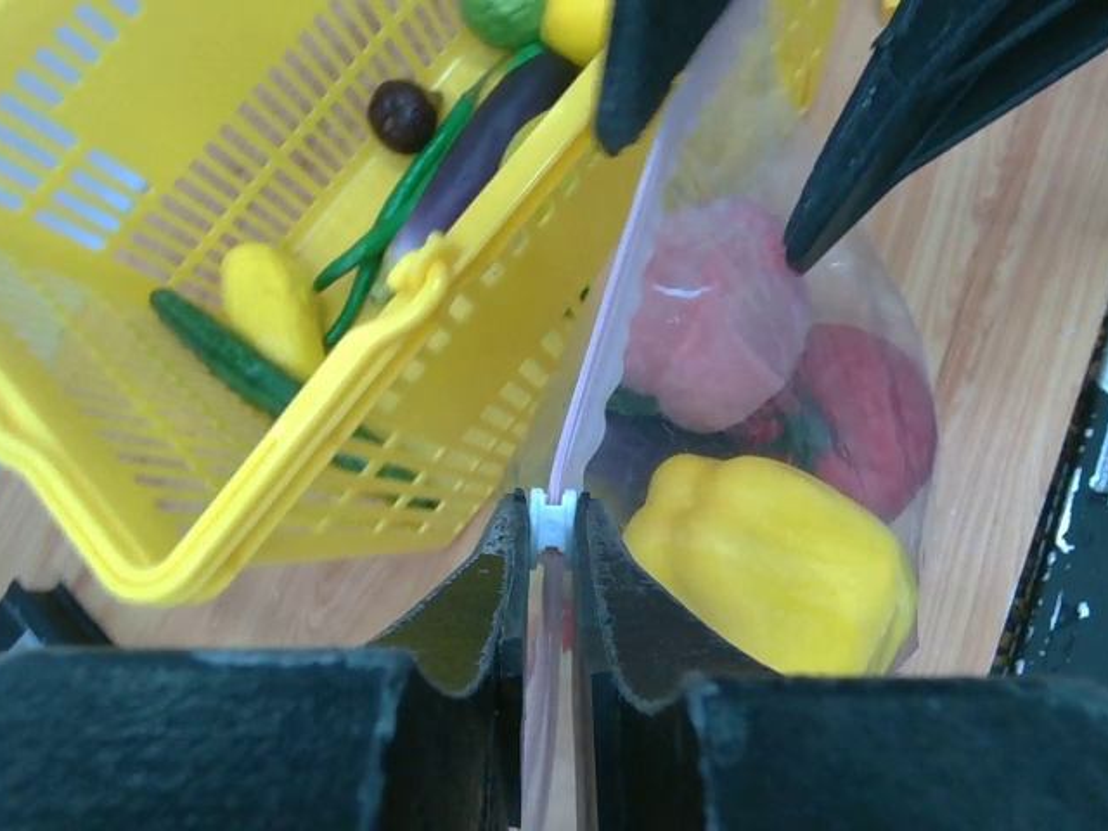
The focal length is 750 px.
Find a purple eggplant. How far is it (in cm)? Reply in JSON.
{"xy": [530, 87], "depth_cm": 49.2}
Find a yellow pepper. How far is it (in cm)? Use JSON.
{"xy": [766, 549], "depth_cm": 20.8}
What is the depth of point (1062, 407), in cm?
40.1
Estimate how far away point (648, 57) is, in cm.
15.7
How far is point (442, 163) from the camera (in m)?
0.500
